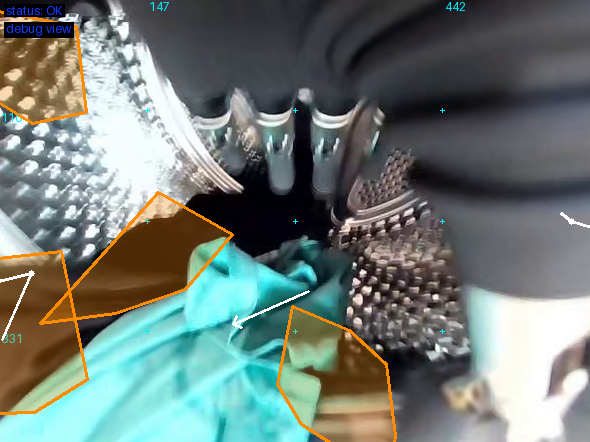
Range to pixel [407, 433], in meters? Somewhere near 0.105 m.
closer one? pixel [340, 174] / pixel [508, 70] It's pixel [508, 70].
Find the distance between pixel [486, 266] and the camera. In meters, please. 0.064 m or so.
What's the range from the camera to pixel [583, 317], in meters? 0.061 m from the camera.
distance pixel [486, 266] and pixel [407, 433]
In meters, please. About 0.079 m apart.
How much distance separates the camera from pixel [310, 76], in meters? 0.079 m, roughly.
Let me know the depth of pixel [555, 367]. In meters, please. About 0.069 m from the camera.
